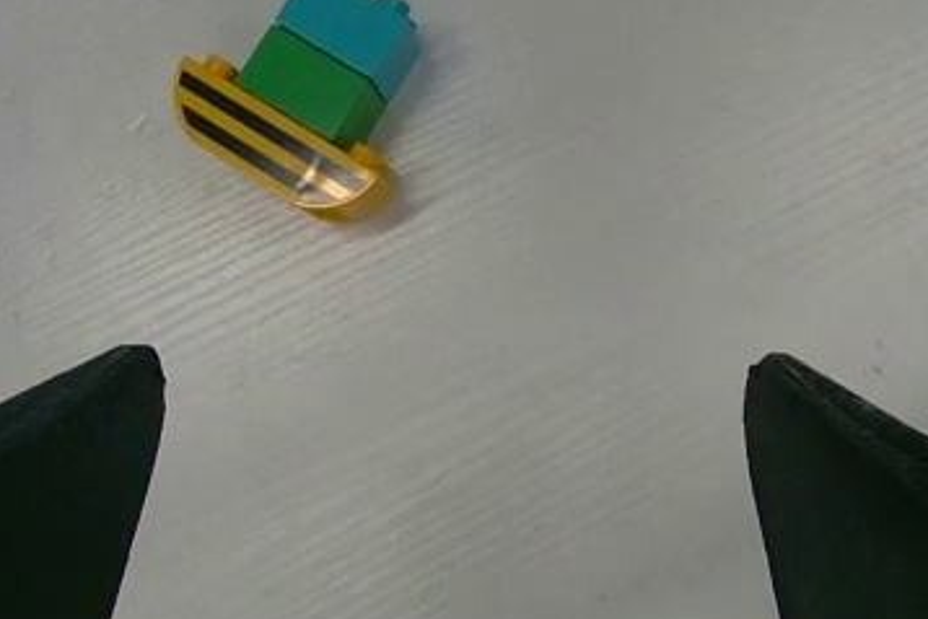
Is the green brick at (289, 73) positioned right of where the gripper is? Answer yes or no.
No.
Lateral avoidance of the teal lego at (364, 32): which direction should the gripper move?
Right.
